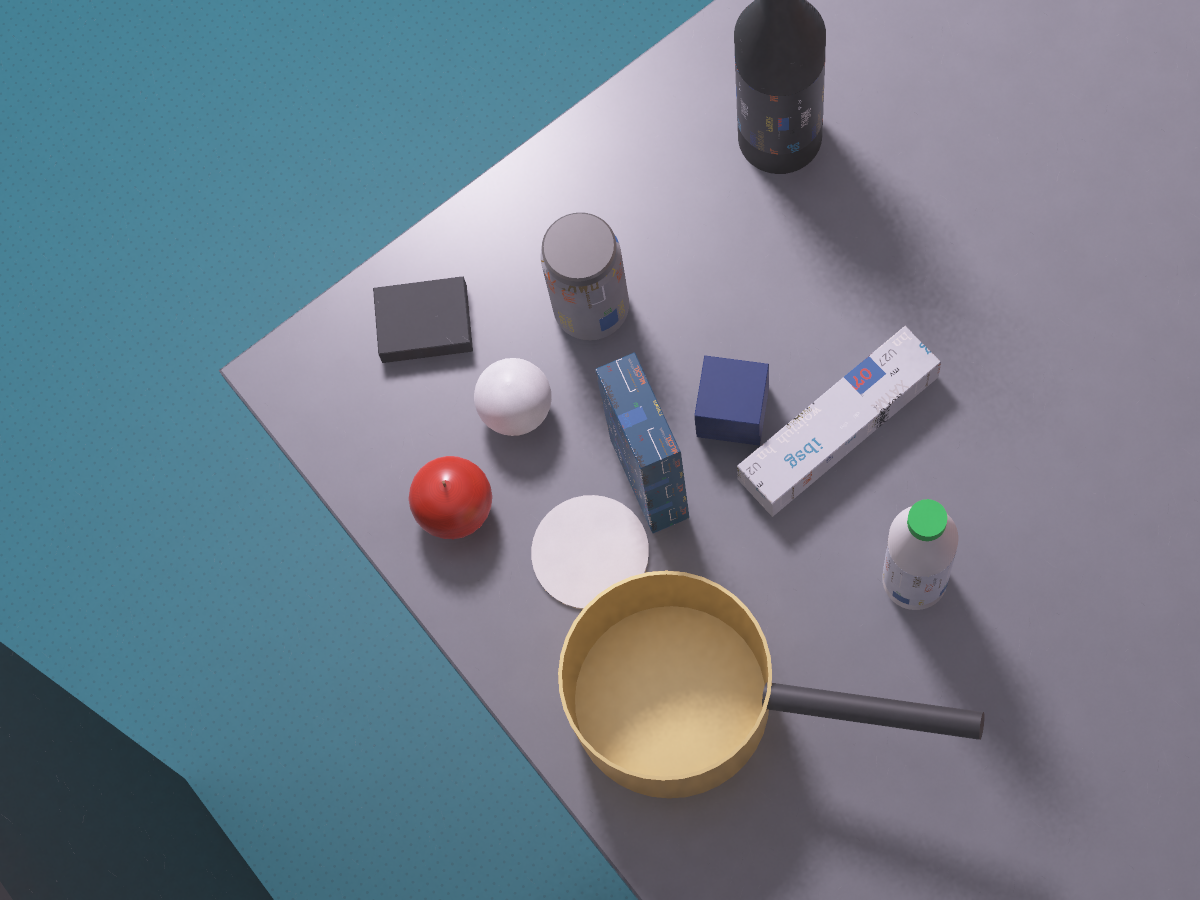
[request] how far away is the bottle at pixel (919, 555) from the camera in this shot
Give it in meters.
[reply] 1.78 m
[request] is the jar at pixel (585, 276) closer than 1 m to the camera
[reply] No
[request] Determine the distance from the block at pixel (732, 400) to the bottle at pixel (919, 555). Give it in meters.
[reply] 0.23 m
[request] Say the depth of the spot at (610, 109). Give it in meters.
[reply] 2.07 m
[request] Is the camera more than 1 m away from the spot at (777, 132)?
[reply] Yes
[request] What distance is the spot at (491, 735) from the camera at? Give it in meters.
[reply] 2.85 m
[request] Tell me how far into the scene the box at pixel (422, 319) sits, measured from the camera. Give it in meters.
[reply] 2.00 m
[request] Distance of the spot at (777, 132) relative to the jar at pixel (585, 276)? Give it in meters.
[reply] 0.23 m
